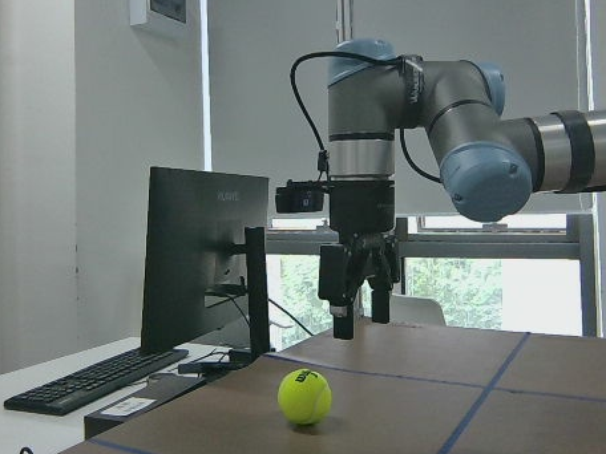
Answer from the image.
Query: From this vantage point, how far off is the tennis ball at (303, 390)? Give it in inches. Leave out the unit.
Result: 30.2
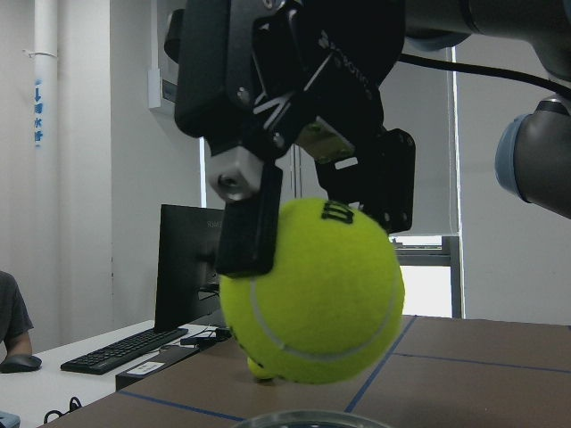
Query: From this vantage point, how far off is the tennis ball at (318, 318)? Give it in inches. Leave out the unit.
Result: 5.2
